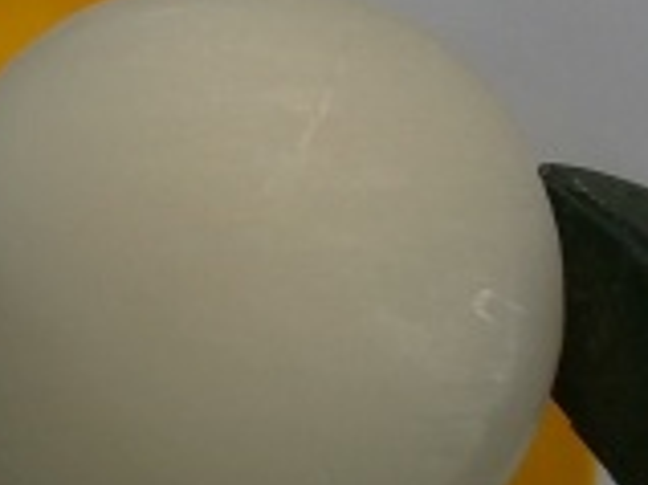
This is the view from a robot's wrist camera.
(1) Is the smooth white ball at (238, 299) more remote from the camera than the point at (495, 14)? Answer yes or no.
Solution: no
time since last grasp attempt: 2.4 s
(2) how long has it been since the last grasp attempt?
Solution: 2.4 s
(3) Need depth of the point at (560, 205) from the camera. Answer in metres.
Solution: Estimated at 0.096 metres.
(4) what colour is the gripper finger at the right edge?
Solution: dark, nearly black
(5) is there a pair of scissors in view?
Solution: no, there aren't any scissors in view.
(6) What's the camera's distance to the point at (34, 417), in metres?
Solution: Maybe 0.082 metres.
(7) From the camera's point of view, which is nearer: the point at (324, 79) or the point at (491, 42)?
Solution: The point at (324, 79) is the nearer one.
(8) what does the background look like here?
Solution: it's a plain grey surface with some bright orange-yellow showing too.
